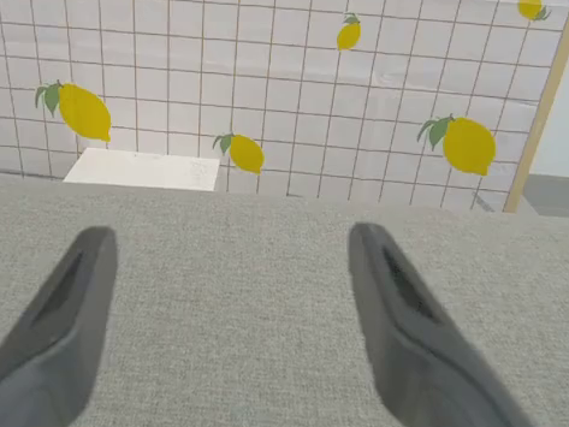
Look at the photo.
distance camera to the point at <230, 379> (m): 0.254
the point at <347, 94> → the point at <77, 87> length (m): 0.406
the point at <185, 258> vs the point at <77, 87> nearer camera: point at <185, 258>
